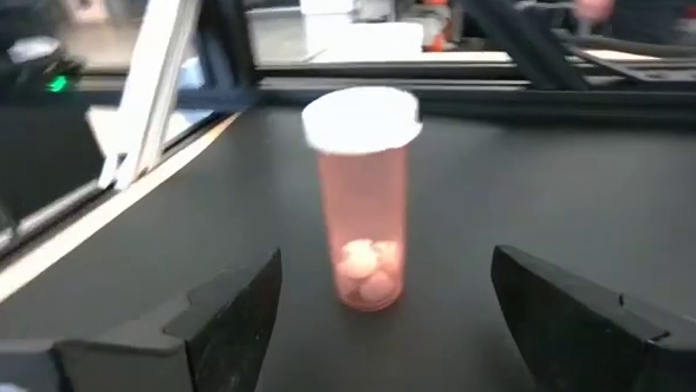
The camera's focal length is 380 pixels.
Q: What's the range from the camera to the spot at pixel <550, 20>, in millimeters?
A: Approximately 210 millimeters.
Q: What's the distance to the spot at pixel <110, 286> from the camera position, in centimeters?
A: 13.3 centimeters.
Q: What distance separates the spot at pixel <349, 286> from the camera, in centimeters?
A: The spot at pixel <349, 286> sits about 11.4 centimeters away.
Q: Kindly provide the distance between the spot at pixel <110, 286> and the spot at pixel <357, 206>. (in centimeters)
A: Straight line: 9.6 centimeters.
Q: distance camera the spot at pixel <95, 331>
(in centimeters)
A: 11.7 centimeters, roughly.
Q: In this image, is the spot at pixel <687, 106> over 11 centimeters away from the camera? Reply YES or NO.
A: YES
